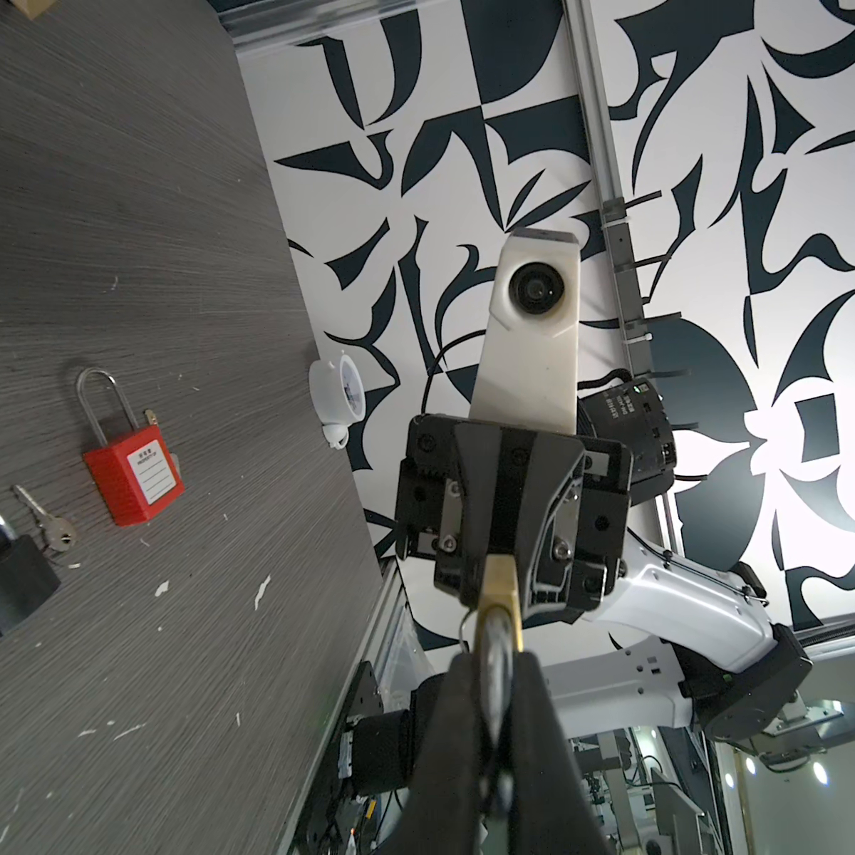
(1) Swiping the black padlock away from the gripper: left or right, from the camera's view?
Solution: left
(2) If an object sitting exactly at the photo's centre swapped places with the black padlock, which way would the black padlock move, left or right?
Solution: right
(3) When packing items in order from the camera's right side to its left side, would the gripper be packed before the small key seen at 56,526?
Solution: yes
